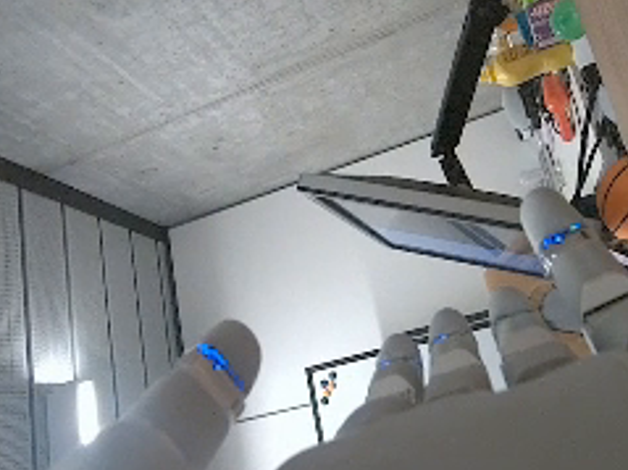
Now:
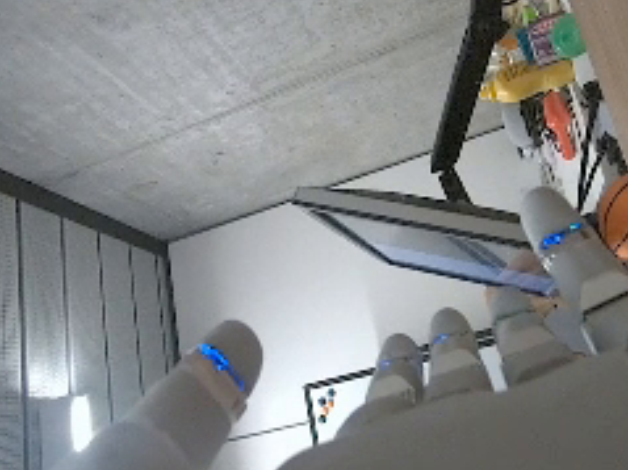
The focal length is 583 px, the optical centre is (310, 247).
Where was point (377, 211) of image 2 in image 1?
[376, 195]
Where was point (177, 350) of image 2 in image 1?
[180, 337]
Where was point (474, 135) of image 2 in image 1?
[474, 117]
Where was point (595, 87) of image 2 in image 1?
[594, 71]
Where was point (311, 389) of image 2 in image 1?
[313, 371]
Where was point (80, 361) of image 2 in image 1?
[84, 346]
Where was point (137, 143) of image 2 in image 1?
[138, 129]
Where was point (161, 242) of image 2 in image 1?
[162, 228]
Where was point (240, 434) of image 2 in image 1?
[246, 418]
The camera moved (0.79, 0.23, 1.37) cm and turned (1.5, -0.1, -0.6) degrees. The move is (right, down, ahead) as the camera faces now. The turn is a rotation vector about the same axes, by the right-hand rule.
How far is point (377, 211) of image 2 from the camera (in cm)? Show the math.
In image 1: (376, 195)
Lens distortion: small
Without the rotation = (376, 195) rotated by (-1.5, 0.1, 0.6) degrees = (377, 211)
Parallax in x = 377 − 377 = 0 px, too small to triangulate
Depth by eye ≈ 72.8 cm
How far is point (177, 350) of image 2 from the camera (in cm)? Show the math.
In image 1: (180, 337)
Lens distortion: small, but non-square pixels can throw off triangulation
Depth by eye ≈ 256.4 cm
